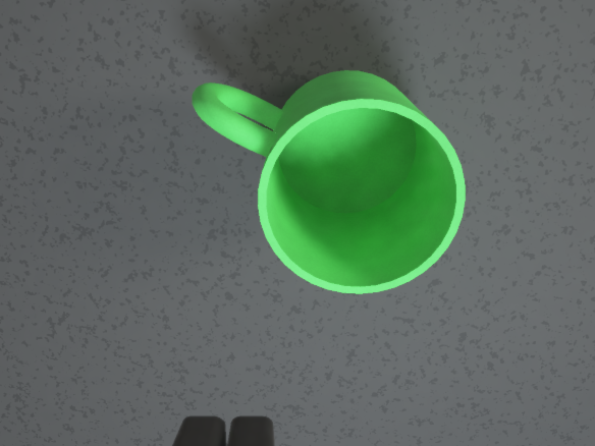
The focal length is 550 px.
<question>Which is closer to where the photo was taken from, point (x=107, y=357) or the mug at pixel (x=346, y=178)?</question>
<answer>the mug at pixel (x=346, y=178)</answer>
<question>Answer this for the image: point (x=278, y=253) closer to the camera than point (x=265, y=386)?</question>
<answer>yep</answer>
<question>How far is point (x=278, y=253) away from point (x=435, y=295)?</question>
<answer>~13.5 cm</answer>
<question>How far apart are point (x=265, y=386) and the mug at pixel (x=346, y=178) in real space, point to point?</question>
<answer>~14.0 cm</answer>
